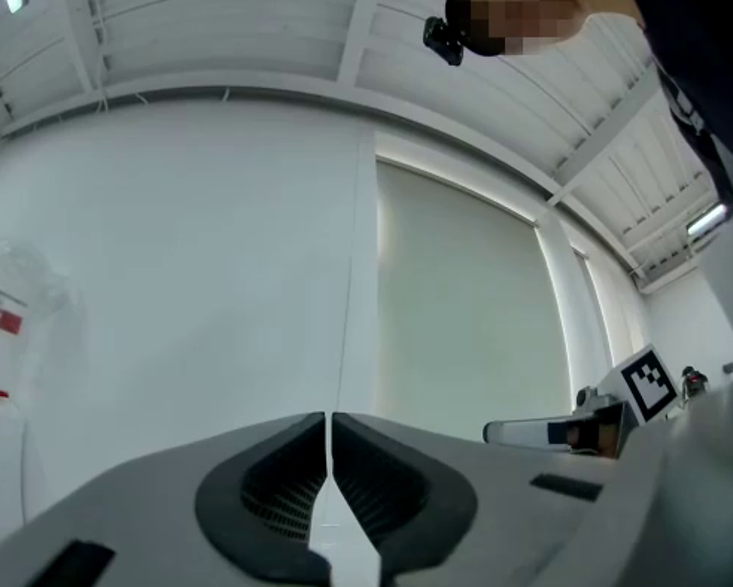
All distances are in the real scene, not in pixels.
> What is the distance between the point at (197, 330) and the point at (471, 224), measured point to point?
64.7 inches
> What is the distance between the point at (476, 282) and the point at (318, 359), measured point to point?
40.3 inches
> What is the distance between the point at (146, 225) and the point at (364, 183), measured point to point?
36.6 inches
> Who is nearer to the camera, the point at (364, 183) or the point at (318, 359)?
the point at (318, 359)
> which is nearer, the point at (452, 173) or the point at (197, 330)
the point at (197, 330)
